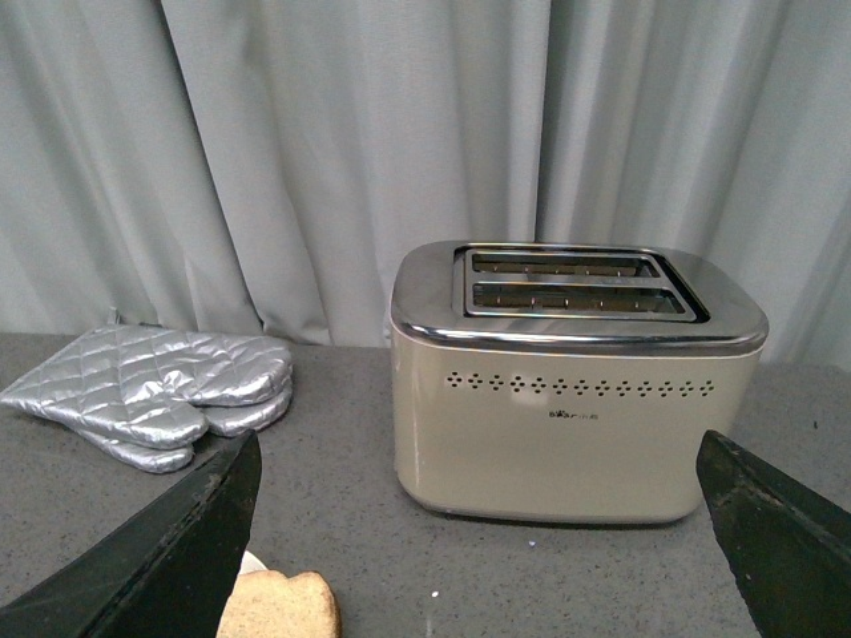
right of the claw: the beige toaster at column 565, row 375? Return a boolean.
true
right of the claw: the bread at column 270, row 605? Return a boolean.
false
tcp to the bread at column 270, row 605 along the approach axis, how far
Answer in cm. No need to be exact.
12 cm
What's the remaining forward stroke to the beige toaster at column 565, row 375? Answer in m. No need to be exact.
0.20 m
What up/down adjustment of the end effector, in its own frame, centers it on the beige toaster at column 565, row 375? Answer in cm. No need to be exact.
12 cm down
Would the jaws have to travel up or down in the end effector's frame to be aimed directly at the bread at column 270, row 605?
down
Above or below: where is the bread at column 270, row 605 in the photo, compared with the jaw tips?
below
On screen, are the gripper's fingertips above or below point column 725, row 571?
above
